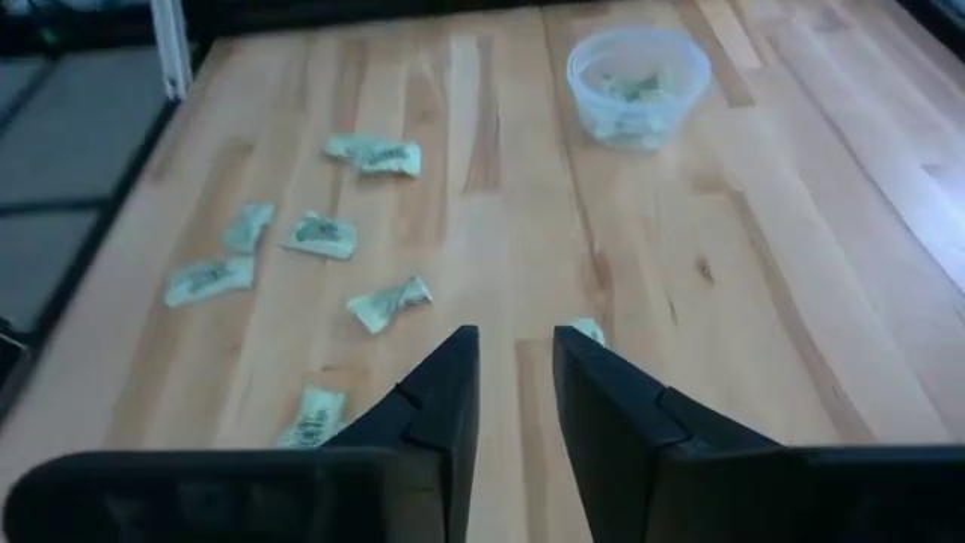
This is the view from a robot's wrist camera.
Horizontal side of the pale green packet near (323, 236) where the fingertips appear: right
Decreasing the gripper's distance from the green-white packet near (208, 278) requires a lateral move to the left.
